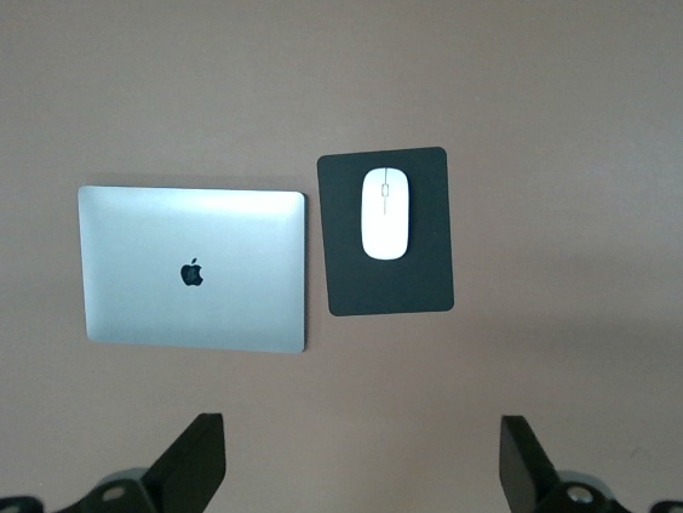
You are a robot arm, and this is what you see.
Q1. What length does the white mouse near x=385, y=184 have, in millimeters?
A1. about 115 mm

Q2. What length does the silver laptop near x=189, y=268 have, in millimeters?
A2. about 307 mm

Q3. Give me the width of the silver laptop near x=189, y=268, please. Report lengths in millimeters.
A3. about 211 mm

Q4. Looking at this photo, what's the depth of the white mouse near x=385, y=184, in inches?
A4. about 22.8 in

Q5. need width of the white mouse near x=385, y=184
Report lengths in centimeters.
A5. about 5.7 cm

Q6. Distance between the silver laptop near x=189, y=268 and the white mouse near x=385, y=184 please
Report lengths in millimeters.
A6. about 283 mm

